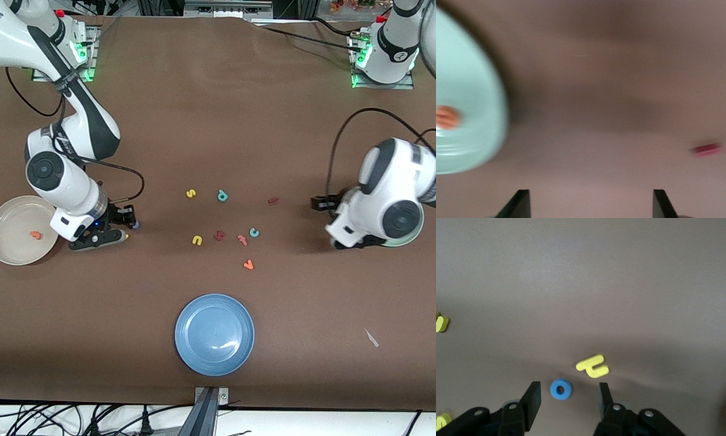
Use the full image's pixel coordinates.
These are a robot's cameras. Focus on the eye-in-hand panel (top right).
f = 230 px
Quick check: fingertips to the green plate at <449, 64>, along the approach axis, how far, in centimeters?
5.0 cm
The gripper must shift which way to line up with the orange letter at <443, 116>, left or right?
left
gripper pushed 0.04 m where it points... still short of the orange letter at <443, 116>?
yes
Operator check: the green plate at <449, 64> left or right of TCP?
left
